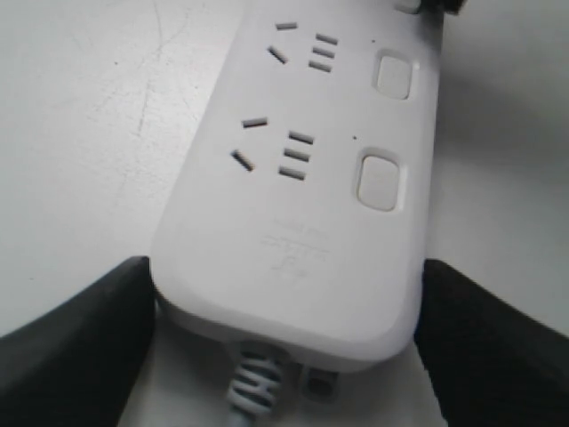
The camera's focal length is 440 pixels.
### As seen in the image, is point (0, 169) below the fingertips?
No.

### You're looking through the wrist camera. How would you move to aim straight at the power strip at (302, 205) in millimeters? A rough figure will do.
Lining up the fingers on the power strip at (302, 205) means moving them 3 millimetres right and 29 millimetres up.

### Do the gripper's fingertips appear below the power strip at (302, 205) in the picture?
Yes.

